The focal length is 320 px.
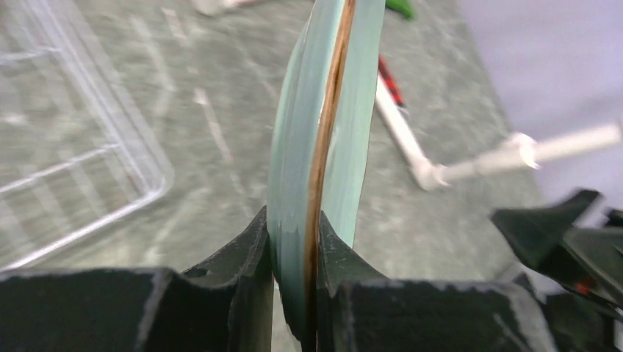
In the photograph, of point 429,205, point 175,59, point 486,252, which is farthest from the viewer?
point 486,252

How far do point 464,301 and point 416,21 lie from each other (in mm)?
682

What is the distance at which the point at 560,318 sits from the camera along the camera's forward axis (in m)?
0.412

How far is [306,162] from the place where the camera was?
0.108 meters

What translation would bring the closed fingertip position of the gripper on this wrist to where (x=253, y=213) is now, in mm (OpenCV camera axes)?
(-63, 25, 235)

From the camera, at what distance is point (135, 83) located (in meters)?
0.357

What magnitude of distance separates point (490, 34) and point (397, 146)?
38.4cm

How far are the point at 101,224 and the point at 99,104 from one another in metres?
0.129

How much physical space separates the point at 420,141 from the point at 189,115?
1.213 ft

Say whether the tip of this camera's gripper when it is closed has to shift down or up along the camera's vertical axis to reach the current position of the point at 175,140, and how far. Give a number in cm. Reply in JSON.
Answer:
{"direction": "up", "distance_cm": 6.1}

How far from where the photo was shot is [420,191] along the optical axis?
513mm

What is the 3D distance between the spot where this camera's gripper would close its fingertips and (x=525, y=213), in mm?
252

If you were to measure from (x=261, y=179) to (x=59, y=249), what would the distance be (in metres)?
0.213

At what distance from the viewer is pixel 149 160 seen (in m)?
0.346

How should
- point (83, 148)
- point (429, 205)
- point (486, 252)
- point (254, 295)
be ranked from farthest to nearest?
point (486, 252) > point (429, 205) > point (83, 148) > point (254, 295)

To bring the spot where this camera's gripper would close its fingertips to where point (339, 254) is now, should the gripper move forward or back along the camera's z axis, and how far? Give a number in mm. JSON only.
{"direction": "back", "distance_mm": 59}

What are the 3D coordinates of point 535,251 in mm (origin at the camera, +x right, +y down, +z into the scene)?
(209, 68, 292)

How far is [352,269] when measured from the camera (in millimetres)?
79

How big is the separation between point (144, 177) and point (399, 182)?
1.164ft

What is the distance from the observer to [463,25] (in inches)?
26.72

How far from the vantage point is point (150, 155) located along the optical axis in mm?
347

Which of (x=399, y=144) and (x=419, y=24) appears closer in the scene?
(x=399, y=144)

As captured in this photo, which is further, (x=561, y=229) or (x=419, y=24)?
(x=419, y=24)

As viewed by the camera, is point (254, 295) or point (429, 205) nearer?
point (254, 295)

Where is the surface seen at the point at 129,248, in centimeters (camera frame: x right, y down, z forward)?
(-18.4, 7.2, 32.0)

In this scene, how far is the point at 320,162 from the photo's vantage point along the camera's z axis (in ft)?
0.358

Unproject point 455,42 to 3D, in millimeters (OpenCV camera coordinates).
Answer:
(299, -280, 651)
